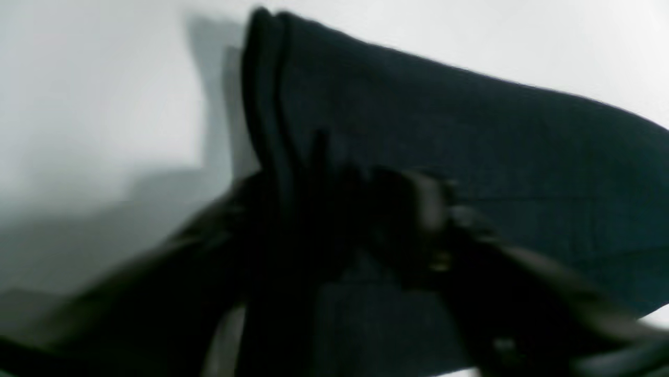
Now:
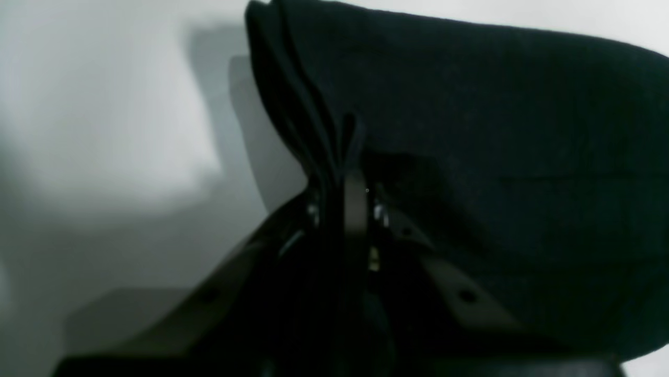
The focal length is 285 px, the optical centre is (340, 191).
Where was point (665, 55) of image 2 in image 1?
[537, 88]
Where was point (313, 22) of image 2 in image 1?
moved
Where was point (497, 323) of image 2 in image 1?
on the gripper
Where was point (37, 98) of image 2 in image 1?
out of view
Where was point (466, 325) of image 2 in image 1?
on the gripper
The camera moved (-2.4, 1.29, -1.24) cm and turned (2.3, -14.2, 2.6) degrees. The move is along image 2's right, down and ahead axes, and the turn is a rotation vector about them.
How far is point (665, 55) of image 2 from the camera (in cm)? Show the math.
Same point in image 1: (537, 88)
Lens distortion: too large to triangulate
Depth by eye ~ 15.7 cm
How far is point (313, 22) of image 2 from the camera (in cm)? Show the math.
Same point in image 1: it moved, so can't triangulate
Depth by eye ~ 11.9 cm
